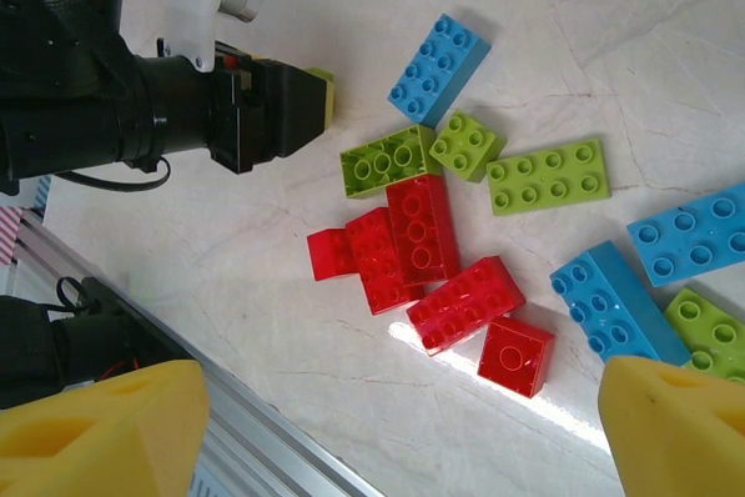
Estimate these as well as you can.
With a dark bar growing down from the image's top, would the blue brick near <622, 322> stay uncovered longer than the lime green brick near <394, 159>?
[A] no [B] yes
[B]
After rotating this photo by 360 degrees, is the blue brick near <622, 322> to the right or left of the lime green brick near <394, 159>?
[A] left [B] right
[B]
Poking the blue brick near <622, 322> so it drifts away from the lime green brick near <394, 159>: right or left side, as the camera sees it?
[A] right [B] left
[B]
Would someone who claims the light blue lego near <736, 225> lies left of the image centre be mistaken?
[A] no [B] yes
[B]
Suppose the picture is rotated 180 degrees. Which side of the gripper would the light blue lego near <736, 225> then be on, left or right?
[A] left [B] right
[A]
